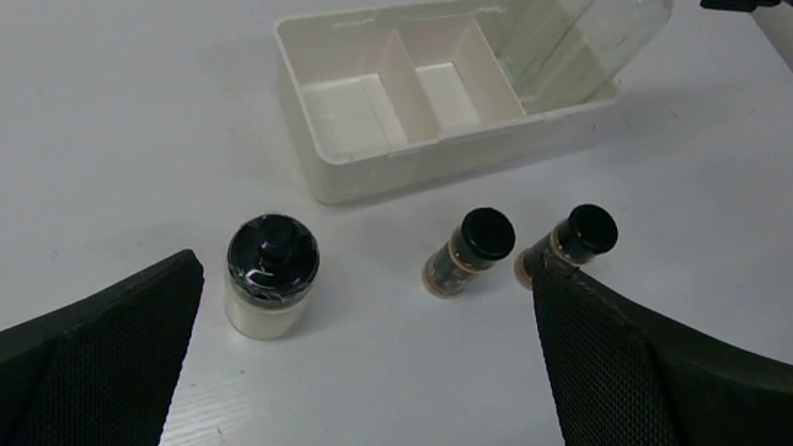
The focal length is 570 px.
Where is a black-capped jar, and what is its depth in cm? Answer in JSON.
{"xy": [272, 250], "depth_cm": 35.1}
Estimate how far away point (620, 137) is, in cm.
62.3
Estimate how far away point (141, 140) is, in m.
0.487
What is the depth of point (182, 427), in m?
0.400
